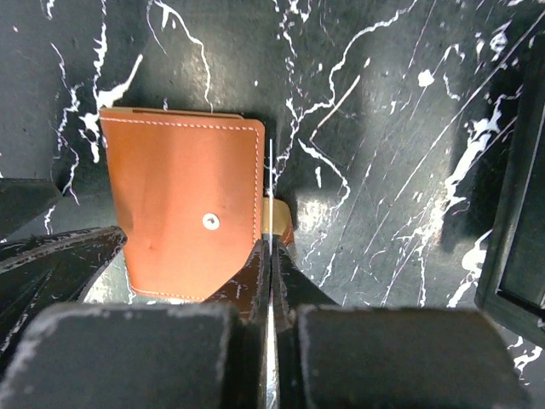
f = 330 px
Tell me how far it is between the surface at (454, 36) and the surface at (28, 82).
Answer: 0.202 m
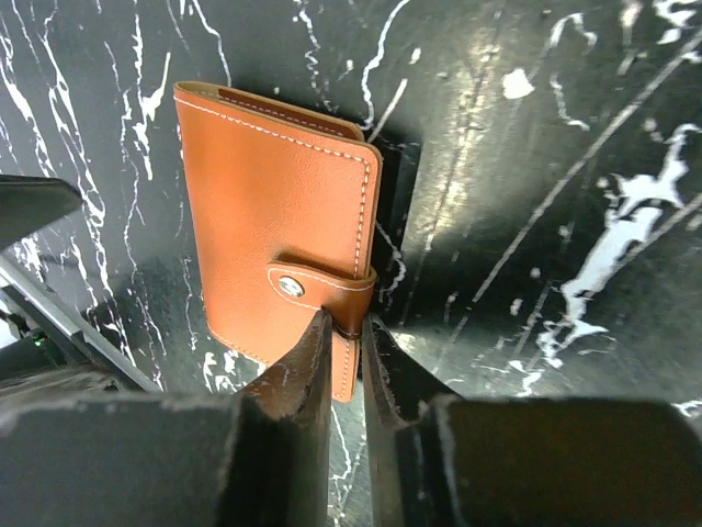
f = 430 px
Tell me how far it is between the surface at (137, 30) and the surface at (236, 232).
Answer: 0.091 m
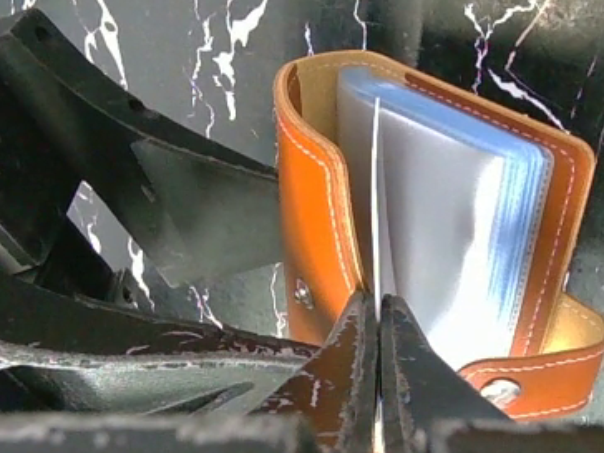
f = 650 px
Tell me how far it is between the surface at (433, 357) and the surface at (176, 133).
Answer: 0.129 m
